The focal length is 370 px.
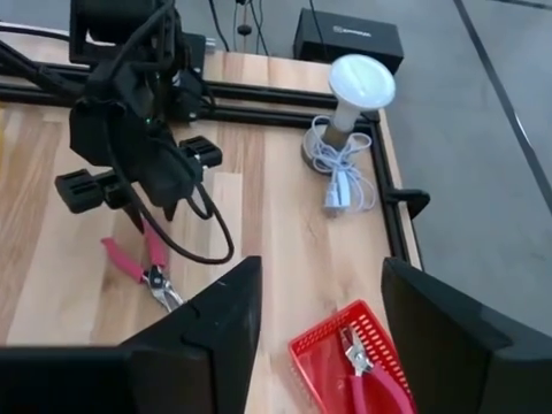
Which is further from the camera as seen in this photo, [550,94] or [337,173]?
[550,94]

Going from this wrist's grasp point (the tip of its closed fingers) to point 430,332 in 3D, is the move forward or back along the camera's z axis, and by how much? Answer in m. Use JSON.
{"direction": "back", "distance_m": 0.034}

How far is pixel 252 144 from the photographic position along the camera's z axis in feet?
2.067

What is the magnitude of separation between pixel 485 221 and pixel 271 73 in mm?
1482

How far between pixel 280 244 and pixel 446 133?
1.788 meters

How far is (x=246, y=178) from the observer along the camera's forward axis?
59.3cm

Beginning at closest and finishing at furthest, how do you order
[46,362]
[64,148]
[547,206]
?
[46,362]
[64,148]
[547,206]

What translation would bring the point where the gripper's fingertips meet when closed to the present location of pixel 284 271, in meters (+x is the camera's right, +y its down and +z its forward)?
(-0.002, 0.073, 0.416)

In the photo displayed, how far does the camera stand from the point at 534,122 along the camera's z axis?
219.1 cm

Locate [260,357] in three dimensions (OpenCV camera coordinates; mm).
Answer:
(-19, 186, 463)

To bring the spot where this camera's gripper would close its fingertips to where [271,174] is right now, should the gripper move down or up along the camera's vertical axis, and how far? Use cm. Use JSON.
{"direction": "up", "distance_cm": 7.2}

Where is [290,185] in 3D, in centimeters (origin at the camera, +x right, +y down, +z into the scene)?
(2.3, -3.4, 60.1)

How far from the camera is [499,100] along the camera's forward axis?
2.239 meters

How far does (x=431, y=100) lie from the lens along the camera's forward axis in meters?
2.129

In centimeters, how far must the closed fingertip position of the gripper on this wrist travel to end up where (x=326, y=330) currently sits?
37.4

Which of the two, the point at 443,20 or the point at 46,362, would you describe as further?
the point at 443,20

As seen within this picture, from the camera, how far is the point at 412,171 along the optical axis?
181.9 centimetres

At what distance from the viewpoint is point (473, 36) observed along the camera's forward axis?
8.371 ft

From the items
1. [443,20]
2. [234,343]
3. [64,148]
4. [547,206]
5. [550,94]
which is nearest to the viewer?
[234,343]

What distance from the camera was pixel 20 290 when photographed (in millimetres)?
457

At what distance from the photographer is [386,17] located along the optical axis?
247.5 cm

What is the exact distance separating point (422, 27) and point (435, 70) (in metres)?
0.446

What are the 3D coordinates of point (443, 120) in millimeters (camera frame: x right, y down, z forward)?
(940, -488, 2058)

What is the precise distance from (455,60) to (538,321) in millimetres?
1666

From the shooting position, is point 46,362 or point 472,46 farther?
point 472,46

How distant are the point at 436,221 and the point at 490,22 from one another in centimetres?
193.4

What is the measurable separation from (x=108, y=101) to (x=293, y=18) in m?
2.259
